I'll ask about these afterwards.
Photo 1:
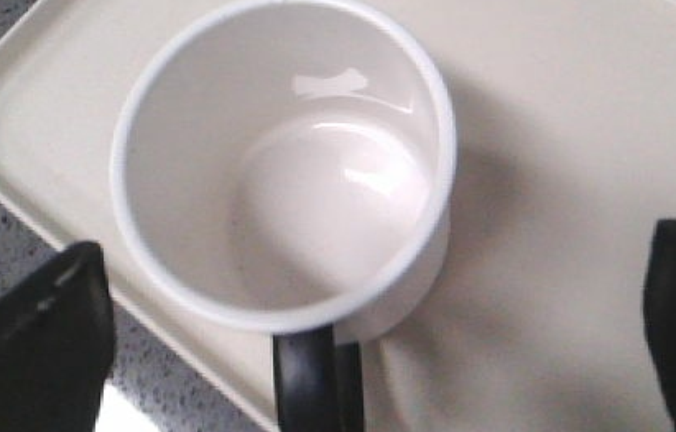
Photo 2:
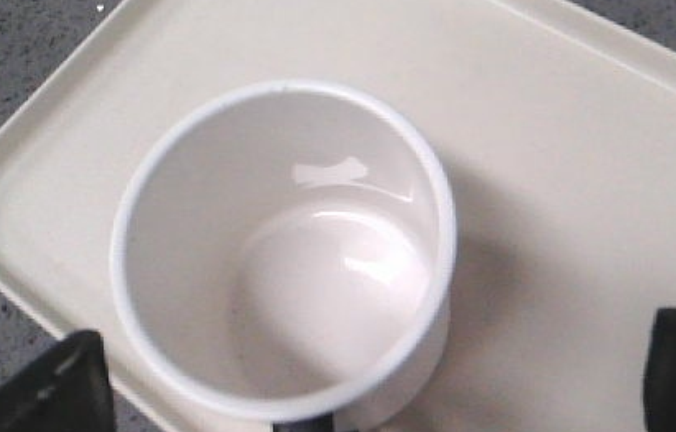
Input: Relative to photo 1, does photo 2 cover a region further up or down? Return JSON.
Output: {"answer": "up"}
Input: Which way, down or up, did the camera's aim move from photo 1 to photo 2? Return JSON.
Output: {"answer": "up"}
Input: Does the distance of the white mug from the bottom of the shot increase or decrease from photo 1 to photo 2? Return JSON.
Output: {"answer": "decrease"}
